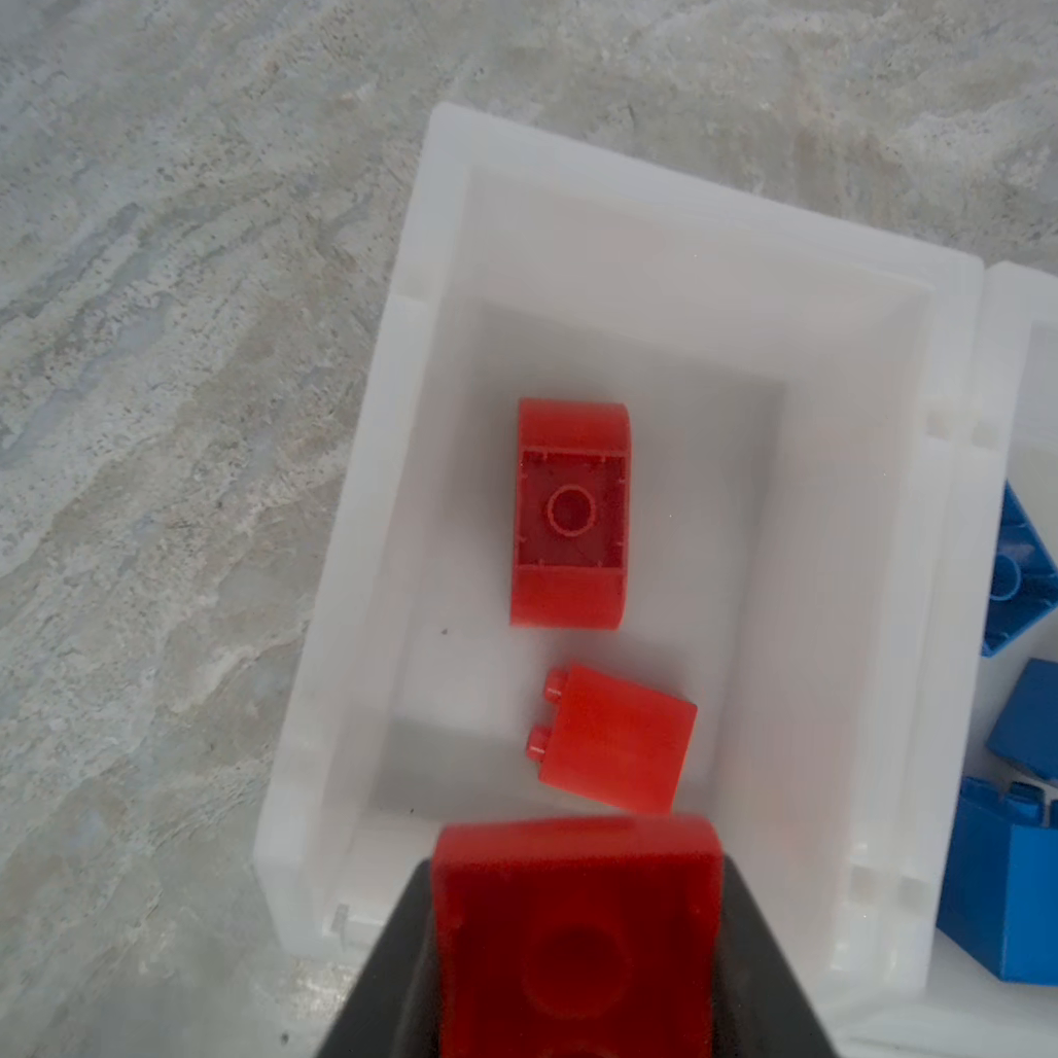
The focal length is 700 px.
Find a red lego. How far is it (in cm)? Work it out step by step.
Position in the image: (618, 877)
Edge pixels: (439, 959), (712, 959)
Size in pixels = 712 - 439 = 273 px
Real size ≈ 2.8 cm
Distance = focal length · real size / size in pixels = 700 · 2.8 / 273 = 7.2 cm
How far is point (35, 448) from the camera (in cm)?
20.2
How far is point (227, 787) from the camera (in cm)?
20.1
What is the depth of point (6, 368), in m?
0.203
